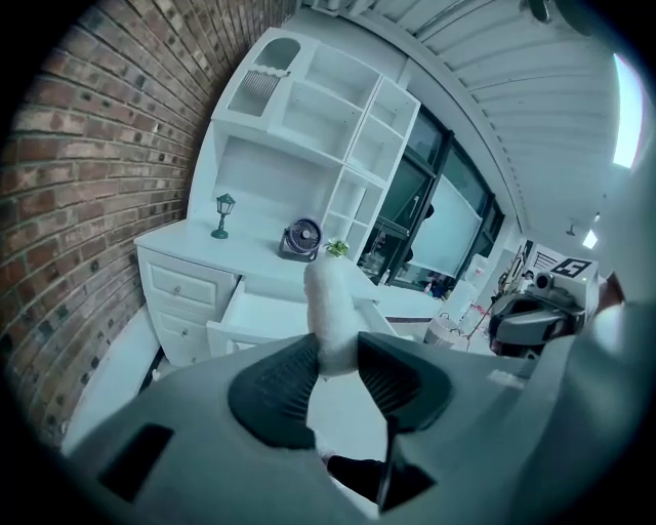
Question: In this picture, how far from the camera is the drawer located at (269,313)? In inches, please. Leave out the unit.
Answer: 20.0

Question: In this picture, how far from the camera is the cylinder located at (330,305)? In inches, please. Leave out the unit.
Answer: 4.4

Question: Distance of point (232,270) from camera < 40 in?
Answer: Yes

Question: Point (375,246) is how far from the camera? In inches, please. Leave out the unit.
Answer: 71.3

